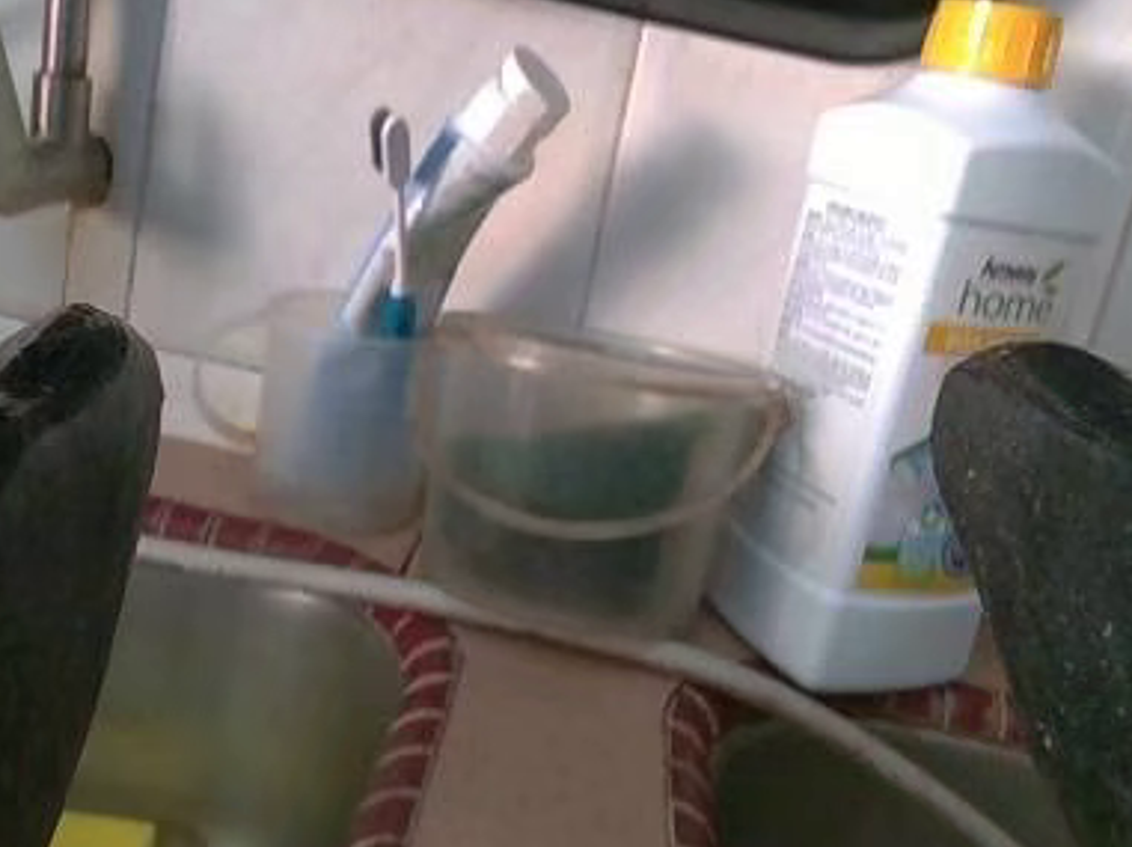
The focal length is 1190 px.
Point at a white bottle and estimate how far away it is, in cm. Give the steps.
Location: (958, 209)
Edge pixels: (851, 690), (1003, 5)
Size in pixels = sqrt((1003 - 851)**2 + (690 - 5)**2) = 702 px
Actual size ~ 22.7 cm
Depth = focal length * actual size / size in pixels = 1190 * 22.7 / 702 = 38.5 cm
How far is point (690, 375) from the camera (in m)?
0.379
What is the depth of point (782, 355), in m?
0.415
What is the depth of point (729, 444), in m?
0.385
